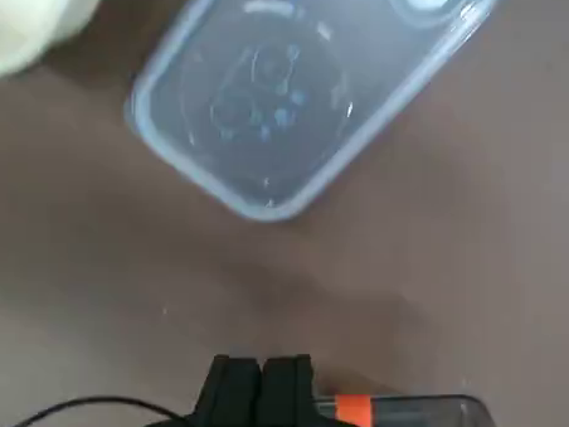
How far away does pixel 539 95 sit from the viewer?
10.16 inches

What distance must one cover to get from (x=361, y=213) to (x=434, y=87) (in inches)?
3.24

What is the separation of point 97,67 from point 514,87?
8.69 inches

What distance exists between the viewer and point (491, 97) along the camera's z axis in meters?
0.260

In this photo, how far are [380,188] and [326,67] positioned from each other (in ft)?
0.251

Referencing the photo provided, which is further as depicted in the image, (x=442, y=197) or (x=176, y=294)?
(x=176, y=294)

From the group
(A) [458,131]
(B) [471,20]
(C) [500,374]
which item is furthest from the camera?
(C) [500,374]

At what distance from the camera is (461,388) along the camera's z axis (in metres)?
0.355

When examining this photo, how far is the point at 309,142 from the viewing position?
273 mm

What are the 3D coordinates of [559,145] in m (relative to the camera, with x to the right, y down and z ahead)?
(0.154, -0.038, 0.270)

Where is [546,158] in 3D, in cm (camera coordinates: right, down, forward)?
(14.9, -3.1, 27.3)

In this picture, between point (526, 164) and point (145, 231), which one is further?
point (145, 231)

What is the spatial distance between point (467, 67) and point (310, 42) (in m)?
0.083

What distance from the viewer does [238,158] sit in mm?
279

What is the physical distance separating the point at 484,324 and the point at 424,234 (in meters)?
0.085

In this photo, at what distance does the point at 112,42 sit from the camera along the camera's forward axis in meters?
0.254

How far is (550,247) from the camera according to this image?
29.9 centimetres

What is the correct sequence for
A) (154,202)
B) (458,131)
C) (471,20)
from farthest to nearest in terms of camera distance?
(154,202) → (458,131) → (471,20)

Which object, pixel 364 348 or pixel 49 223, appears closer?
pixel 49 223

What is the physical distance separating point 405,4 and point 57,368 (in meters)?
0.336

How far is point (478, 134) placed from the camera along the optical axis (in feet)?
0.882

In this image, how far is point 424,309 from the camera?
324 mm

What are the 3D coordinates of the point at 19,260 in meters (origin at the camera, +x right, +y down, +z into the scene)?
(-0.171, 0.030, 0.316)
